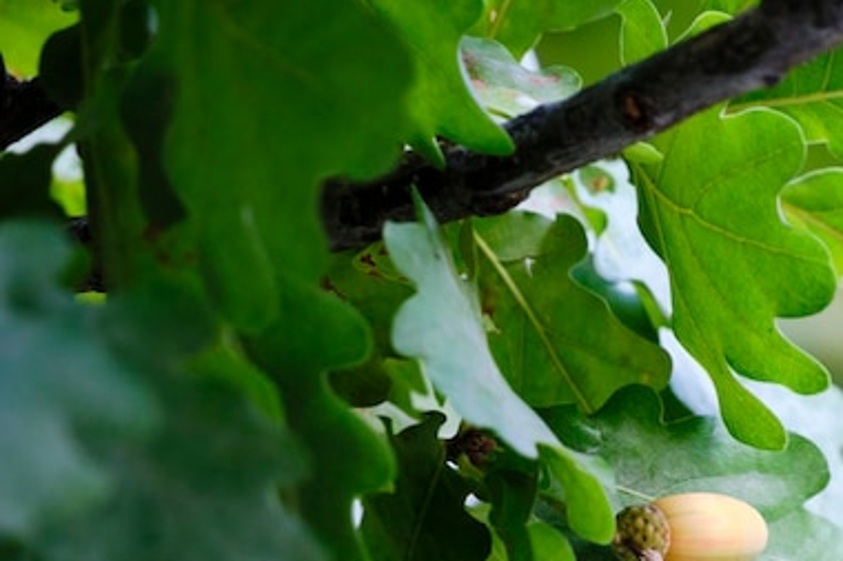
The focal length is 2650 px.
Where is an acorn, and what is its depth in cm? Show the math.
Location: (688, 535)
Edge pixels: (613, 539), (766, 531)
Apparent size = √((766 − 613)² + (539 − 531)²) = 153 px
Real size ≈ 2.5 cm
Depth = focal length × real size / apparent size = 2650 × 2.5 / 153 = 43.3 cm
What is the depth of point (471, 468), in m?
0.425
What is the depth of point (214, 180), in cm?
34.2
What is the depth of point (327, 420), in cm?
35.5
